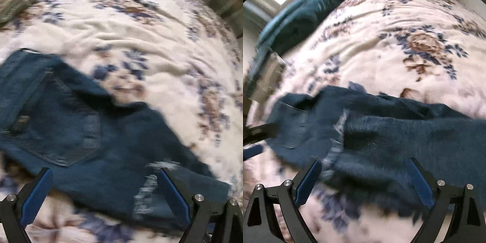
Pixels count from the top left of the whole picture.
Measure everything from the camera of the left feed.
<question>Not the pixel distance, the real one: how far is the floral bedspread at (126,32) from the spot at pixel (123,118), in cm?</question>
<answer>22.2 cm</answer>
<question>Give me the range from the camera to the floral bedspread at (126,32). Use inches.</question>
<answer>11.1 in</answer>
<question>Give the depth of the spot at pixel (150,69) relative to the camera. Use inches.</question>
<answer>10.9 in</answer>
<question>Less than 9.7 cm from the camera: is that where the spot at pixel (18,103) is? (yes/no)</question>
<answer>no</answer>
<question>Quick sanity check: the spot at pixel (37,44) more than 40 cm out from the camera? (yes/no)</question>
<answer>no</answer>
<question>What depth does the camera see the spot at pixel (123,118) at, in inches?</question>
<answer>8.0 in</answer>
